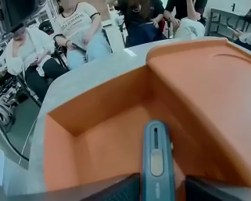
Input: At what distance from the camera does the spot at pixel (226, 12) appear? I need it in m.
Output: Close to 1.270 meters.
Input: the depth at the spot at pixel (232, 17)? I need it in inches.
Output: It's 47.7 inches away.
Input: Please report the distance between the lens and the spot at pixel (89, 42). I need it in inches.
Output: Looks like 41.1 inches.
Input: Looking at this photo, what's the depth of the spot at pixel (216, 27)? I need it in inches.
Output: It's about 63.4 inches away.
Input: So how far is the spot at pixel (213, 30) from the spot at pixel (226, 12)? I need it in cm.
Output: That's roughly 43.7 centimeters.
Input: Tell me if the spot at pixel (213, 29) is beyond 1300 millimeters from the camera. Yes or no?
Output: Yes.
